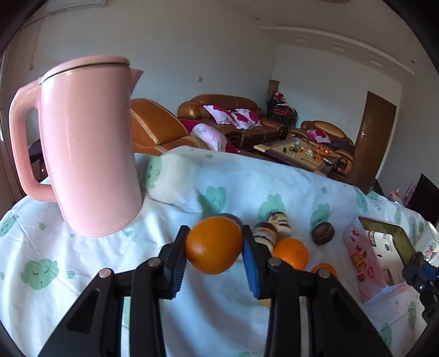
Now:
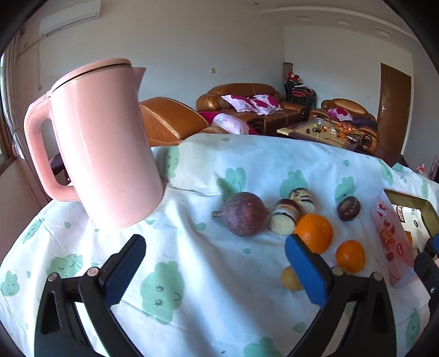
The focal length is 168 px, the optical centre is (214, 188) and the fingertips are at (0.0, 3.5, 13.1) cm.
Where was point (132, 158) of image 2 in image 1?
[116, 166]
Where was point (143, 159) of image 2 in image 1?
[126, 166]
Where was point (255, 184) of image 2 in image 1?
[234, 204]
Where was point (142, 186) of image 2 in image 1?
[122, 196]
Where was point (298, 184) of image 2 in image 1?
[276, 208]
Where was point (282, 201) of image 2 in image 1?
[261, 224]
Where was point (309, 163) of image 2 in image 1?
[289, 188]
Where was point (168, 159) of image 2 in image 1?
[148, 169]
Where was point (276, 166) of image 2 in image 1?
[257, 188]
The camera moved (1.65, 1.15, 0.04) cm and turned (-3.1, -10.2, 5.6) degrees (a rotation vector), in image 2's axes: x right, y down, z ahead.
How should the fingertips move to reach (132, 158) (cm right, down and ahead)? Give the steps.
In image 1: (116, 166)
Lens distortion: too large to triangulate
Depth ≈ 19.5 cm
Right of the camera ≈ -10.5 cm
Down from the camera ≈ -3.8 cm
From the fingertips = (right, down, depth) - fingertips = (-10.5, -3.8, 19.5) - (0.0, 3.5, 13.1) = (-10.5, -7.3, 6.4) cm
Between the fingers? no
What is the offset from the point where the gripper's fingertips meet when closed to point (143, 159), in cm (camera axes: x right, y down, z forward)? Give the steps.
In image 1: (126, 166)
Lens distortion: too large to triangulate
Depth ≈ 21.5 cm
Right of the camera ≈ -9.7 cm
Down from the camera ≈ -4.0 cm
From the fingertips = (right, down, depth) - fingertips = (-9.7, -4.0, 21.5) - (0.0, 3.5, 13.1) = (-9.7, -7.5, 8.4) cm
Between the fingers? no
